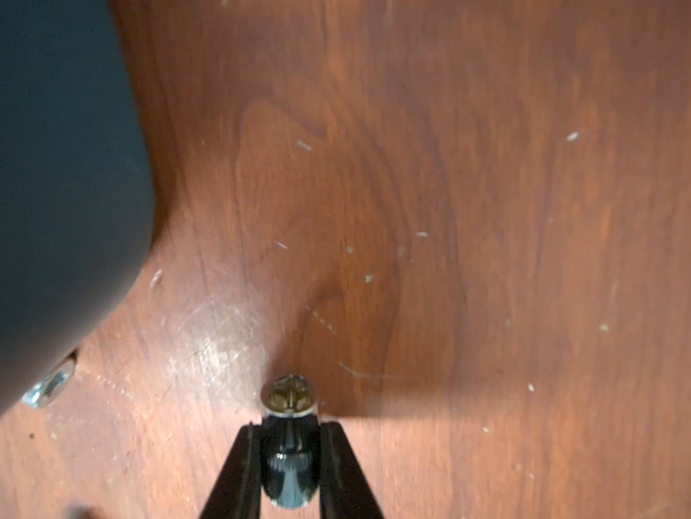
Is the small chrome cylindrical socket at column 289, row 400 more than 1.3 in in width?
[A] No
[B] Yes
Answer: A
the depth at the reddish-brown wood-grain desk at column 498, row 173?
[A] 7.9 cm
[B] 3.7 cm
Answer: A
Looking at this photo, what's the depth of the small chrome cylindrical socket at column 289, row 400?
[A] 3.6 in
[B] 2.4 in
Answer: A
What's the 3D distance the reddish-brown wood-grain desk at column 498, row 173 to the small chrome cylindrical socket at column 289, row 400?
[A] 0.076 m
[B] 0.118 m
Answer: A
